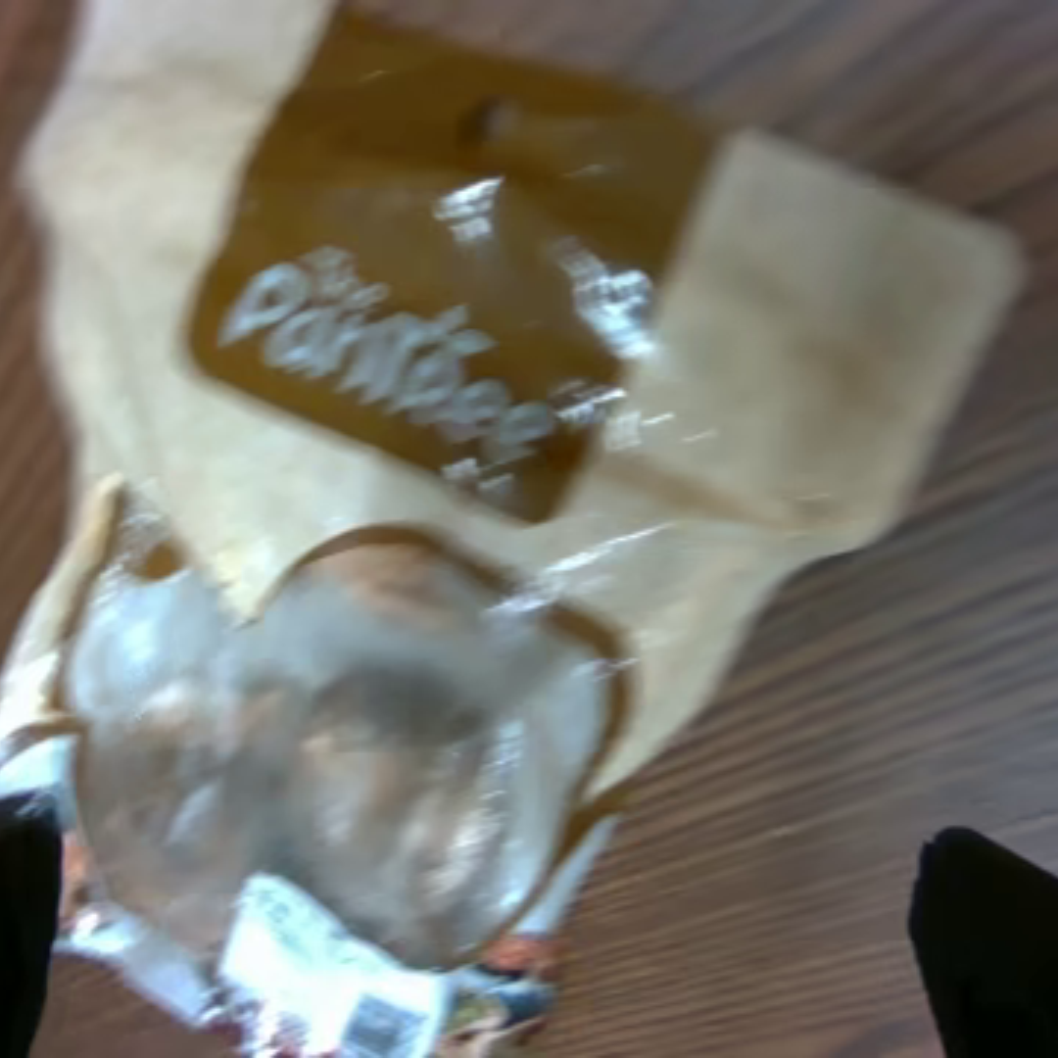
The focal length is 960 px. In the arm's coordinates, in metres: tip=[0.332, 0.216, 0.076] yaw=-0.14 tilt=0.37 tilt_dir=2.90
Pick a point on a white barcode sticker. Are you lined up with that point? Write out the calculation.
White barcode sticker: pixel (318, 980)
Going straight down, the gripper lands at: (641, 594)
Gap right in the image ~ -0.061 m
Gap up in the image ~ -0.098 m
Image right, in the arm's axes = (cos(yaw), sin(yaw)) = (cos(-0.14), sin(-0.14)) = (0.990, -0.140)
Image up, in the arm's axes = (-sin(yaw), cos(yaw)) = (0.140, 0.990)
Move = gap right * image right + gap up * image up = -0.061 * (0.990, -0.140) + (-0.098) * (0.140, 0.990) = (-0.074, -0.088) m
New position = tip + move = (0.332, 0.216) + (-0.074, -0.088) = (0.258, 0.128) m
Length of the move = sqrt((-0.074)**2 + (-0.088)**2) = 0.115 m
Lined up (within 0.02 m)? 0.115 >= 0.02, so no
